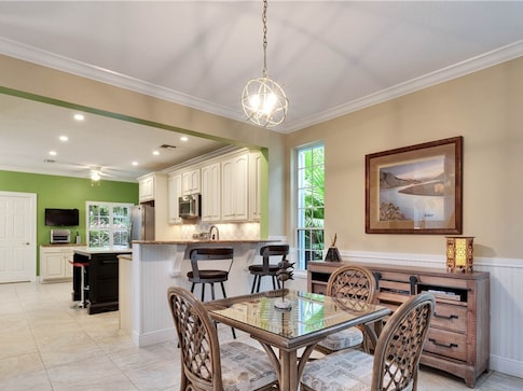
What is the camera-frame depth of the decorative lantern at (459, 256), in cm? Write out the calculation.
Edges: (459, 236), (459, 272)
Actual size parallel to the image plane ≈ 31.0 cm
Size in pixels = 272 - 236 = 36 px
Focal length ≈ 320 px
Depth = focal length · actual size / size in pixels = 320 · 31.0 / 36 = 275.6 cm
